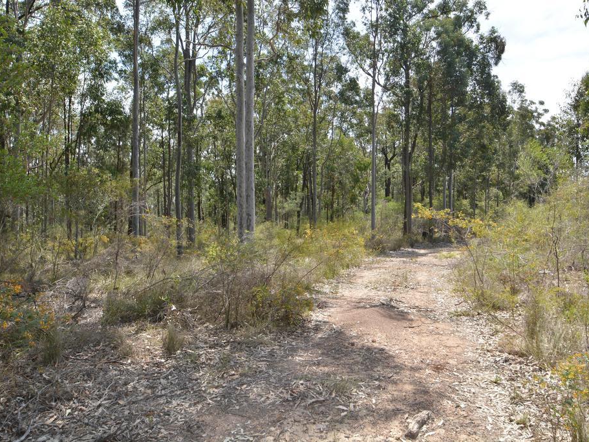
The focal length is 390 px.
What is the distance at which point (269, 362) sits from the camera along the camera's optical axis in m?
4.41

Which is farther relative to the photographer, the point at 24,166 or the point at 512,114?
the point at 512,114

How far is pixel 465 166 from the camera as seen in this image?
27066 millimetres

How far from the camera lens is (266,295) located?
5.63 metres

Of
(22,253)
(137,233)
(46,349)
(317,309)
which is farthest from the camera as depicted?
(137,233)

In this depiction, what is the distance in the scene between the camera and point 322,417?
3256 millimetres

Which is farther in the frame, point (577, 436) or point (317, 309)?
point (317, 309)

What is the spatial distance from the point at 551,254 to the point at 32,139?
11.2 meters

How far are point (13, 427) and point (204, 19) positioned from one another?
1458 centimetres

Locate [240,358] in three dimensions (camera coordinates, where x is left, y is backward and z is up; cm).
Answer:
(61, -451, -158)

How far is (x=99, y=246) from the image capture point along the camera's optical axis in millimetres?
9956

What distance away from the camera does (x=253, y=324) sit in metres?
5.46

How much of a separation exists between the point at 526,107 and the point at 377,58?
22115 mm

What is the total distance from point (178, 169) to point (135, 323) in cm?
907

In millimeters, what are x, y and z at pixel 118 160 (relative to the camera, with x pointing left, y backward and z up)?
(10714, -24278, 3673)

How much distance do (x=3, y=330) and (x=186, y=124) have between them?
12169 mm

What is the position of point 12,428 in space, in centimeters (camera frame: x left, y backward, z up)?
(218, -310, -161)

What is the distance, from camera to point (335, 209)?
3162 cm

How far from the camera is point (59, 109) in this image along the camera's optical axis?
22680 mm

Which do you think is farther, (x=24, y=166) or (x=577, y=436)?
(x=24, y=166)

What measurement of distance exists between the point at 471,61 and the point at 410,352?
21688 mm

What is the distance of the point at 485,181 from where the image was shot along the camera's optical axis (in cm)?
3501

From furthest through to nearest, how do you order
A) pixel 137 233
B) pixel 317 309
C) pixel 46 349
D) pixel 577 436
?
pixel 137 233 → pixel 317 309 → pixel 46 349 → pixel 577 436
